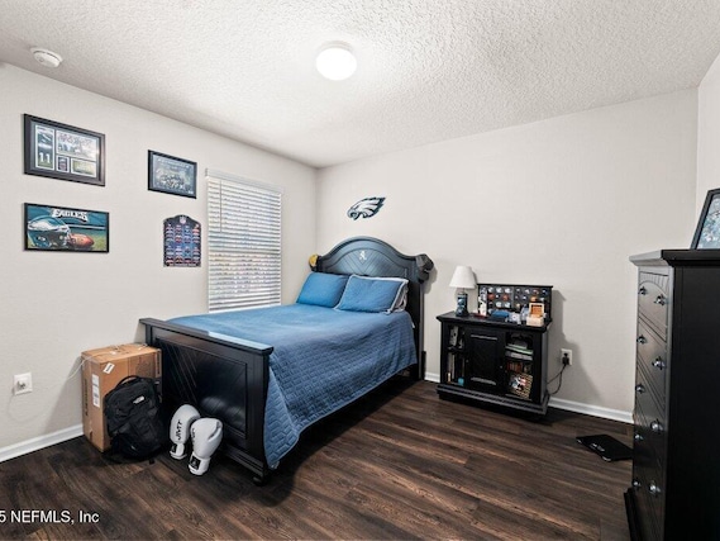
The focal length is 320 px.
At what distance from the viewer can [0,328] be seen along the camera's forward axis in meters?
2.01

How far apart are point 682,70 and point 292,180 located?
3480 millimetres

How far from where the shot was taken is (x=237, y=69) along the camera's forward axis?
2.08 metres

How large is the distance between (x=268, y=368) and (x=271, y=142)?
98.8 inches

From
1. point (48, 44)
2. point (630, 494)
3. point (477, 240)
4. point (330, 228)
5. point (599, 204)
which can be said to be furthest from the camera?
point (330, 228)

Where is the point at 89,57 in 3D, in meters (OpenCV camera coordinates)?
(-1.63, -1.28, 1.96)

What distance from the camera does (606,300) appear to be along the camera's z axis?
8.41ft

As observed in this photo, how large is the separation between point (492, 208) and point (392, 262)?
1153mm

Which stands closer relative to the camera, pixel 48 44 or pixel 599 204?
pixel 48 44

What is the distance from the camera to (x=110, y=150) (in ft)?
8.06

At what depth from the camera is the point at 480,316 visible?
2.93 meters

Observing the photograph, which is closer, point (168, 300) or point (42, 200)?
point (42, 200)

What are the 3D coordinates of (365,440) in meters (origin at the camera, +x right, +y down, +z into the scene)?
(0.04, 1.16, 2.22)

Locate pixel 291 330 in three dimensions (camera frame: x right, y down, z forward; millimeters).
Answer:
(-496, 432, 2357)

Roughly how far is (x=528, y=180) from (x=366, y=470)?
265 centimetres

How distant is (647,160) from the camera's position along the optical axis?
7.91 ft

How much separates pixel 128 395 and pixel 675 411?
103 inches

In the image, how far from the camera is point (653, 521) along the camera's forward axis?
1.05 meters

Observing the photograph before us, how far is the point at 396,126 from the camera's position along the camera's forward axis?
2.96 m

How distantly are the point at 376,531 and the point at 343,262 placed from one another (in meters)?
2.83

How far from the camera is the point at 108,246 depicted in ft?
8.01

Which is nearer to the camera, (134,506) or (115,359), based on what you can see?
(134,506)

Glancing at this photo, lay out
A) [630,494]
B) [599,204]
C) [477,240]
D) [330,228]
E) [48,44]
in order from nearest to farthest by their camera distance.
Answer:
[630,494] < [48,44] < [599,204] < [477,240] < [330,228]
